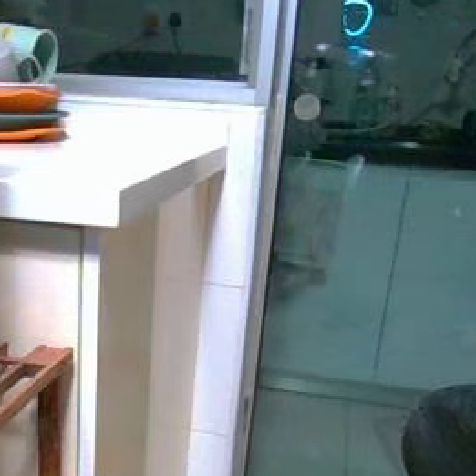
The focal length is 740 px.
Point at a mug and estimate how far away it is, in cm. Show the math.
Pixel: (33, 46)
Edges: (20, 70), (28, 25)
Size in pixels = √((28 − 20)² + (70 − 25)²) = 46 px
Real size ≈ 5.7 cm
Depth = focal length × real size ÷ size in pixels = 740 × 5.7 ÷ 46 = 91.7 cm
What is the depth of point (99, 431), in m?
0.77
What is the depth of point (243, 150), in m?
1.06
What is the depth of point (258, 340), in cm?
124.5
